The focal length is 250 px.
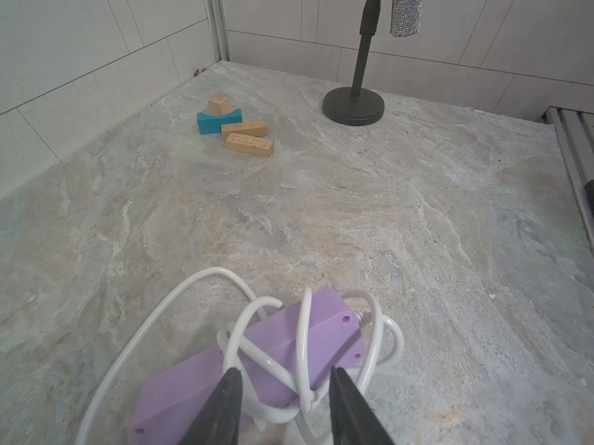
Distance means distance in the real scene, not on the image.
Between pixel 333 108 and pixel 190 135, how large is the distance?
257mm

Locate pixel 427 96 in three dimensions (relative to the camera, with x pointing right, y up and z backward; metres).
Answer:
(0.285, 0.258, -0.573)

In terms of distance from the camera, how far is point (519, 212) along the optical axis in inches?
13.04

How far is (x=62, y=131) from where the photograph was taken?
1.303ft

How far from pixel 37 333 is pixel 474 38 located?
754 millimetres

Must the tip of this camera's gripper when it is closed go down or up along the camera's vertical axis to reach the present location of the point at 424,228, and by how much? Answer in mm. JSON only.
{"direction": "up", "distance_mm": 46}

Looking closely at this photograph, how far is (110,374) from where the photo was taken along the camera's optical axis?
0.657ft

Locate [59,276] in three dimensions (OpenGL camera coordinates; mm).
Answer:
(-255, -54, -255)

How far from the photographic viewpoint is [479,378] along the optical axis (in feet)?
0.690

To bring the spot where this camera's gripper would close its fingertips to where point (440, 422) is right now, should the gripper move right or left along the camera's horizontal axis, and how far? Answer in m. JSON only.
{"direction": "right", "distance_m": 0.114}

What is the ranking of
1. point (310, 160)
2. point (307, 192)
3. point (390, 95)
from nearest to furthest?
point (307, 192)
point (310, 160)
point (390, 95)

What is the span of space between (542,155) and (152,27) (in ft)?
2.346

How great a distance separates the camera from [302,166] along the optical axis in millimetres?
379

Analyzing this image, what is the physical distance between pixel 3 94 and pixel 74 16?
0.496ft

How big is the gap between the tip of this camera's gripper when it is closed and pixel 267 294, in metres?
0.160

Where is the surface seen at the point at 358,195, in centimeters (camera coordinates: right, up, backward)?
(8.2, 3.3, -34.3)

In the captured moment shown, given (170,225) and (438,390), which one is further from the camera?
(170,225)

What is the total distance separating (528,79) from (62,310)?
0.787 metres

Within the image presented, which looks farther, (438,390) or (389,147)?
(389,147)

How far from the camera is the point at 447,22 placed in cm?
48.8

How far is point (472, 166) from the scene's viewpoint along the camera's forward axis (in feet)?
1.274

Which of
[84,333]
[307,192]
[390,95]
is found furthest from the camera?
[390,95]

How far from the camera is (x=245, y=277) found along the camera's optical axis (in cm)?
26.1

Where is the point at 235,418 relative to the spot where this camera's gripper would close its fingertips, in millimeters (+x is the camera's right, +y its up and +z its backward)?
(-16, -6, 14)

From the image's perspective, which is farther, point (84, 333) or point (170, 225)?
point (170, 225)

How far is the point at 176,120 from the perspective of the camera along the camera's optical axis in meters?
0.449

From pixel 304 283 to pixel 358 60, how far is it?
374 mm
